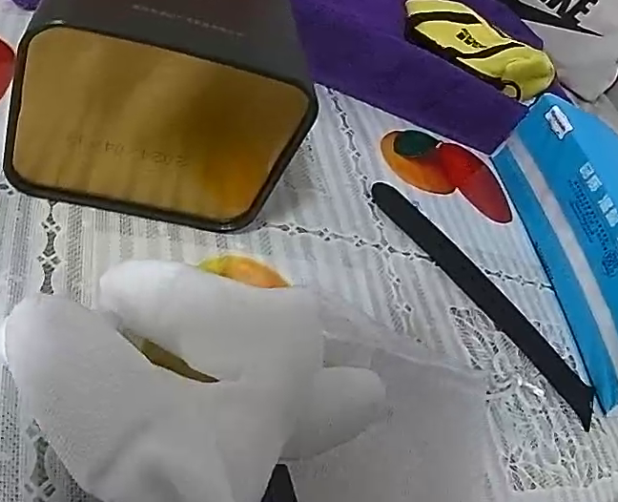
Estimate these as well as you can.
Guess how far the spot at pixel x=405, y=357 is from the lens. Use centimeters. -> 19.4 cm.
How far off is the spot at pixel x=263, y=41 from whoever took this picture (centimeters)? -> 15.6 cm.
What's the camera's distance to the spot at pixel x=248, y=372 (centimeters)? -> 11.6 cm.
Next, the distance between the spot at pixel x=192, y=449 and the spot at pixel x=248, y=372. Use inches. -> 0.9 in.
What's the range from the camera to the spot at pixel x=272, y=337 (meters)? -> 0.123 m.
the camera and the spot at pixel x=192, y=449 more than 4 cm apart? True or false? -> True.
